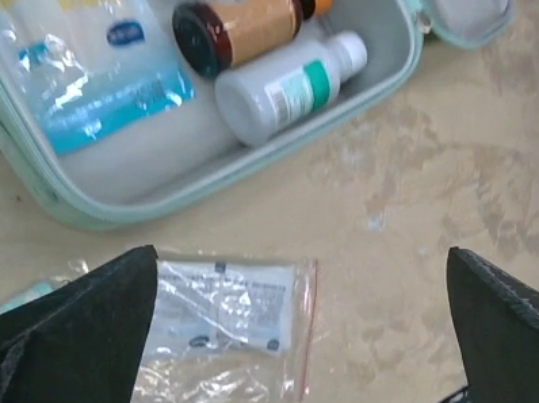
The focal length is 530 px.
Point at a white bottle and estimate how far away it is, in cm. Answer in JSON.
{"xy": [262, 96], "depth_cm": 29.4}
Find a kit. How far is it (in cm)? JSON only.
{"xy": [156, 14], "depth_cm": 30.7}
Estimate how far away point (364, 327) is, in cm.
36.4
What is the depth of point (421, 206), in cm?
40.8
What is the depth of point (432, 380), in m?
0.39
